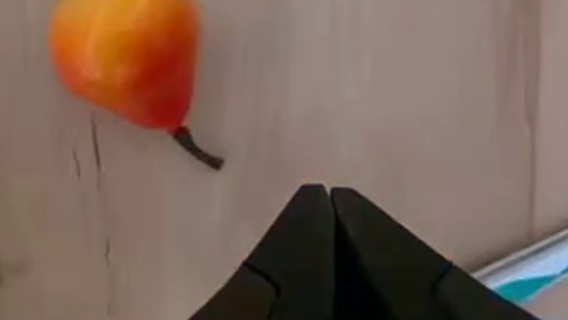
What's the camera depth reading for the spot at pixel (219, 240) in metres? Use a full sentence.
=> From where the picture was taken, the spot at pixel (219, 240) is about 0.147 metres away.
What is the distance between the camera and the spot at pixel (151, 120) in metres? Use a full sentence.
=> The distance from the camera to the spot at pixel (151, 120) is 0.128 metres.
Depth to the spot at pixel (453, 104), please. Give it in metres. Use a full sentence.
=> The spot at pixel (453, 104) has a depth from the camera of 0.153 metres.
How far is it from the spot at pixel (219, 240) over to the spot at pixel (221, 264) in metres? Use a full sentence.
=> A straight line from the spot at pixel (219, 240) to the spot at pixel (221, 264) would be 0.006 metres long.
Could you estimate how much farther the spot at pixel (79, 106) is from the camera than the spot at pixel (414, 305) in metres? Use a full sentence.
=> Behind the spot at pixel (414, 305), at a greater camera distance, sits the spot at pixel (79, 106), by 0.070 metres.
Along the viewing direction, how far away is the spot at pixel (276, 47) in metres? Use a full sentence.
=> In camera coordinates, the spot at pixel (276, 47) has a depth of 0.144 metres.
